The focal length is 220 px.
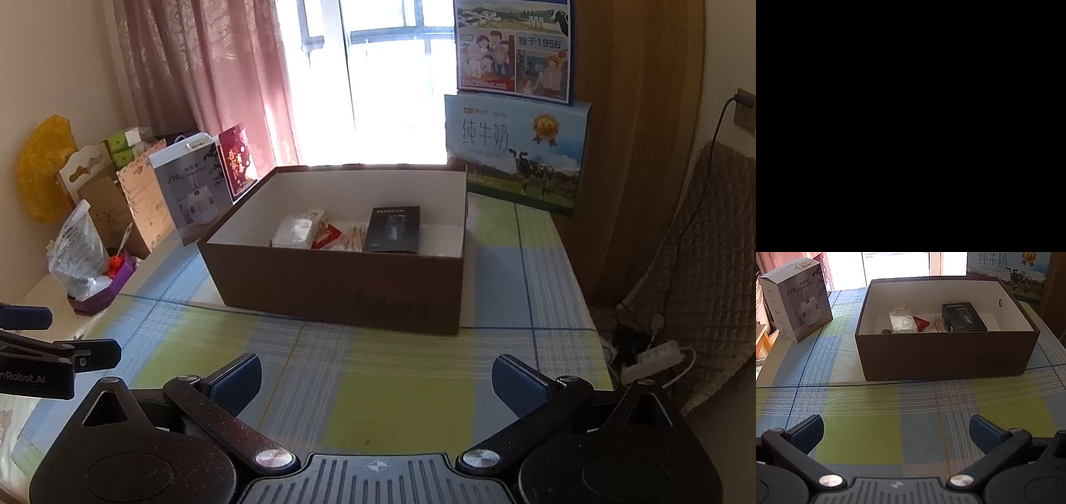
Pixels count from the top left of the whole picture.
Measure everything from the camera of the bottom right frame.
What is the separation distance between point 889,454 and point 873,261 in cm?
168.0

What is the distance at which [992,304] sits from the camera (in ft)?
1.901

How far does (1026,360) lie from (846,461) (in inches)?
15.38

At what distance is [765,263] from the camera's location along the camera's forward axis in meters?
1.199

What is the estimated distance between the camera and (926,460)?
339mm

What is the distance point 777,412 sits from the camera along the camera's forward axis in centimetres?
39.8

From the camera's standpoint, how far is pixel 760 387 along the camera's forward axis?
44.1 cm

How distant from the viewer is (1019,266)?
58.2 centimetres

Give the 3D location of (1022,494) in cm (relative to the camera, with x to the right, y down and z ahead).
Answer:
(3.3, 3.4, 5.3)

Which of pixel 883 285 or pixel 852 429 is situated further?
pixel 883 285

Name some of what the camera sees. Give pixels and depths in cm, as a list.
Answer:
- black rectangular packet (964, 318): 51.5 cm
- open brown cardboard box (946, 357): 40.6 cm
- checked green-and-blue bench (871, 442): 36.3 cm

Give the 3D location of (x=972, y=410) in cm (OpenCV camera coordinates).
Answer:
(11.5, 6.1, 40.2)

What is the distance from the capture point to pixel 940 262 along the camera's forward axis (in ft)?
5.441

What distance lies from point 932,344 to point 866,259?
155.5 cm

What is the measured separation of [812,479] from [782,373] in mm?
493

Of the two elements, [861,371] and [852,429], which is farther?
[861,371]

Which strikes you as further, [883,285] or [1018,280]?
[1018,280]

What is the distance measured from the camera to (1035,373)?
1.492ft
